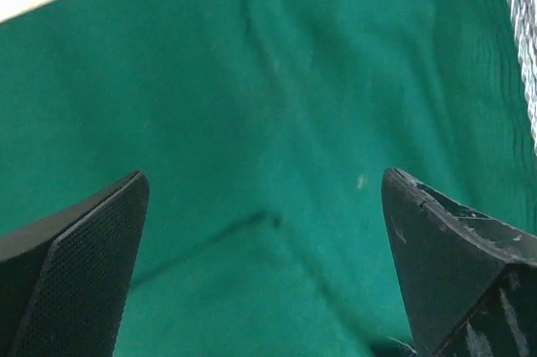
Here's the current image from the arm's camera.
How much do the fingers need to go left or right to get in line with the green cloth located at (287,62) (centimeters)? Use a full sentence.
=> Measured sideways from the fingers, the position of the green cloth is 1.1 cm to the right.
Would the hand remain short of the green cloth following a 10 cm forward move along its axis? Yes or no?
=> no
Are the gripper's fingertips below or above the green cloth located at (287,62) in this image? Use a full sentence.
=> The gripper's fingertips appear below the green cloth located at (287,62) in the image.
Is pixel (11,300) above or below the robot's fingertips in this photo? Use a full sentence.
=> In the photo, pixel (11,300) is below the robot's fingertips.
